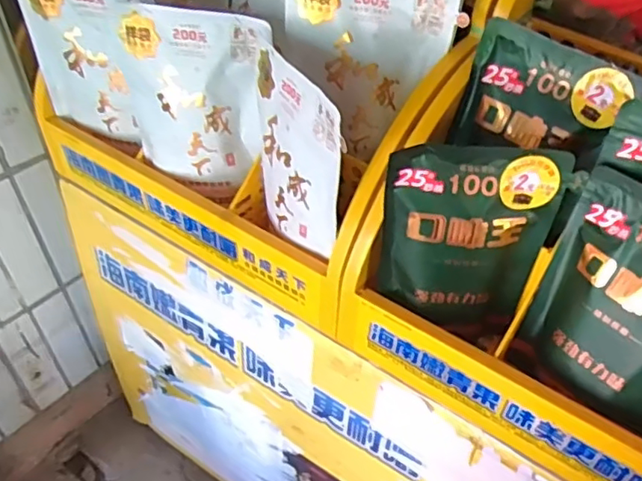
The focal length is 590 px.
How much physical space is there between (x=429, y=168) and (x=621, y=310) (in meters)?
0.21

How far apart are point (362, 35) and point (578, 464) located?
0.48 metres

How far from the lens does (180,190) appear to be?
72.8cm

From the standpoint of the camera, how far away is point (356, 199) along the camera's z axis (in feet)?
1.96

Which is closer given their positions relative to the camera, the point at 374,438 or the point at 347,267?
the point at 347,267

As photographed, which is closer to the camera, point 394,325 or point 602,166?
point 602,166

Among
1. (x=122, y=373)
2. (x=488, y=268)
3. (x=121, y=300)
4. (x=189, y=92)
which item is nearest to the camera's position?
(x=488, y=268)

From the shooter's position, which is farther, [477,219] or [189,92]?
[189,92]

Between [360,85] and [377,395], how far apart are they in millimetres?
360

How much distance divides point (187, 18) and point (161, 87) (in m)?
0.09

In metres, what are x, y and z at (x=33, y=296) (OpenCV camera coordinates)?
(-0.526, 0.105, 1.143)

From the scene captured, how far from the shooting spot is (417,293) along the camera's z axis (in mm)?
588

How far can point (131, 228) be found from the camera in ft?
2.90

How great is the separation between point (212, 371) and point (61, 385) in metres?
0.51

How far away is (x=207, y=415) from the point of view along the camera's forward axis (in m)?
1.06

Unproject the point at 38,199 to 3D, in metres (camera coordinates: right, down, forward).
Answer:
(-0.484, -0.071, 1.073)

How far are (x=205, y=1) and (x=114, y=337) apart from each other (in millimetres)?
655

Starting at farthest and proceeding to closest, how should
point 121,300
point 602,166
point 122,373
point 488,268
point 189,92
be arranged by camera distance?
point 122,373, point 121,300, point 189,92, point 488,268, point 602,166

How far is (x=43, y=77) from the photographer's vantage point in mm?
847

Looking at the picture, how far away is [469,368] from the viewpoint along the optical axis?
1.839 feet

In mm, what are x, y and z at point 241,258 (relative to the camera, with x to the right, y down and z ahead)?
(-93, 22, 714)

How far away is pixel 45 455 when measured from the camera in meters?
1.36

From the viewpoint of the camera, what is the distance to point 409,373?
61.9 centimetres
